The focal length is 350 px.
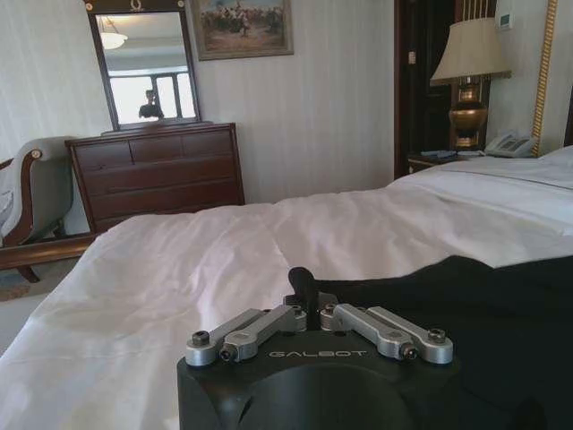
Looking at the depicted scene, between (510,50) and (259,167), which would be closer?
(510,50)

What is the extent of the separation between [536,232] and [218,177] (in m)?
2.215

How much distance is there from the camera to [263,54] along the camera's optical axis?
297.5 cm

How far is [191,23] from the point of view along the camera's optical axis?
109.22 inches

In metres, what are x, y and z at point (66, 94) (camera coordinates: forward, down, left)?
(2.708, -0.973, 1.715)

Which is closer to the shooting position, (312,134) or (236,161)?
(236,161)

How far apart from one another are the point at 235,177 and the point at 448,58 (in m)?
1.619

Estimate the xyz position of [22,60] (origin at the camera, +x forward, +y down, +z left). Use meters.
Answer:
(2.585, -1.179, 1.959)

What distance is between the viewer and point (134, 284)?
0.744 meters

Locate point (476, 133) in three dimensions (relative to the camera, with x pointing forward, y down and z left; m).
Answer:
(2.166, -0.538, -1.164)

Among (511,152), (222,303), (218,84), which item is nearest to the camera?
(222,303)

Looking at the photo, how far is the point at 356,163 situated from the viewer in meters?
3.458

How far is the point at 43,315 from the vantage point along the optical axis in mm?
603

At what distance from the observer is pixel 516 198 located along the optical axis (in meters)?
0.948

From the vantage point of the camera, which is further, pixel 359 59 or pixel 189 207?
pixel 359 59

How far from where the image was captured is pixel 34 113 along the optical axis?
2.691m

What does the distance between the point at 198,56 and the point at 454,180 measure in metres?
2.420

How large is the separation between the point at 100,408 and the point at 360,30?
11.264ft

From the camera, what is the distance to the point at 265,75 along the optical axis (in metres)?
3.035

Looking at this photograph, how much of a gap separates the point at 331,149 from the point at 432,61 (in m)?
1.144

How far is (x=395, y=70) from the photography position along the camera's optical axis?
3.234m

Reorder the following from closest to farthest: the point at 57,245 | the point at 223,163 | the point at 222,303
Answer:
the point at 222,303
the point at 57,245
the point at 223,163

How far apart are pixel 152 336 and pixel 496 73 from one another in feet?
7.234
